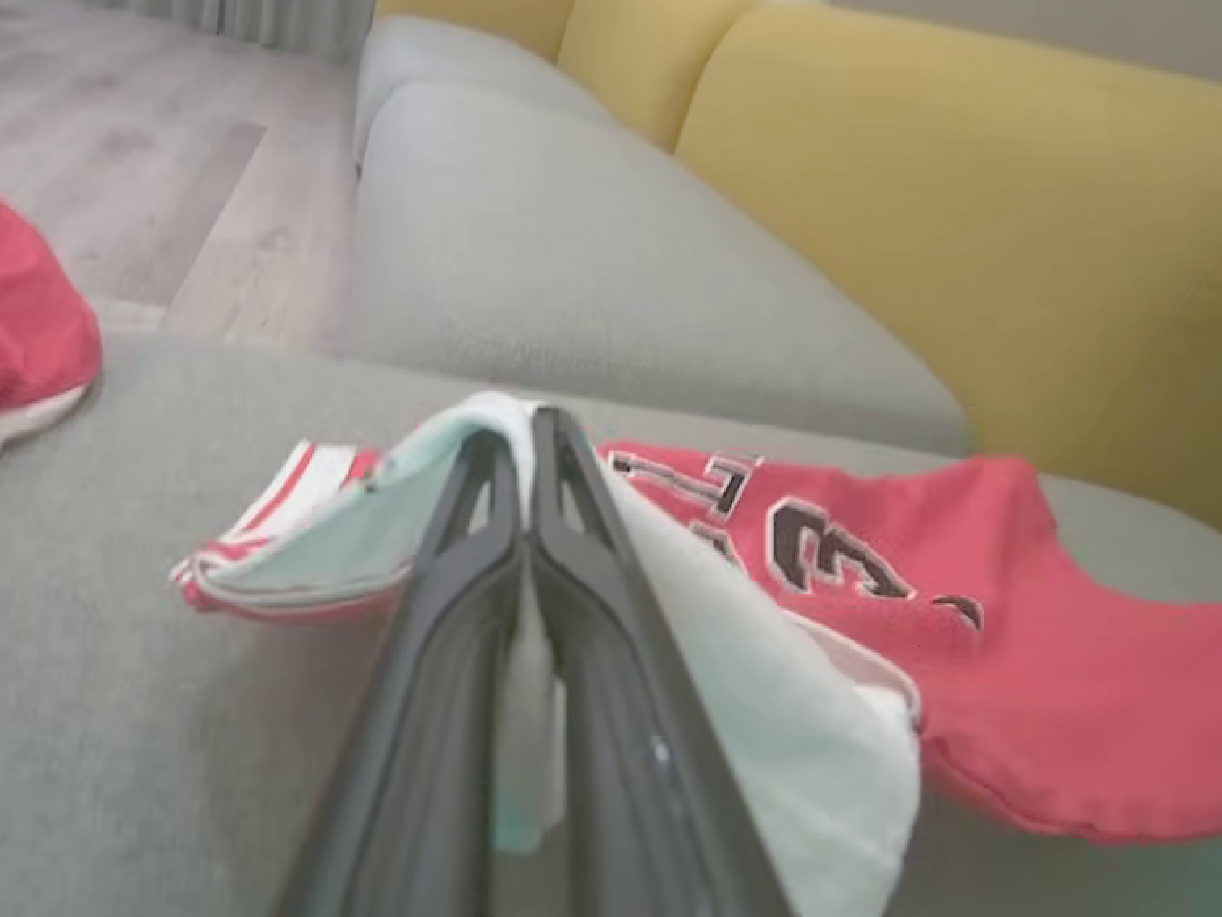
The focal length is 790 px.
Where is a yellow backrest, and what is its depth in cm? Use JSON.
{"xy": [1140, 243], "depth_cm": 67.4}
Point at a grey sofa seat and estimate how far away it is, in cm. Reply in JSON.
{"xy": [564, 272], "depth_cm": 70.4}
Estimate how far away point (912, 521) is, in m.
0.392
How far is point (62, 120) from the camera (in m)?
1.818
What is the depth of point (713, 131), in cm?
150.2
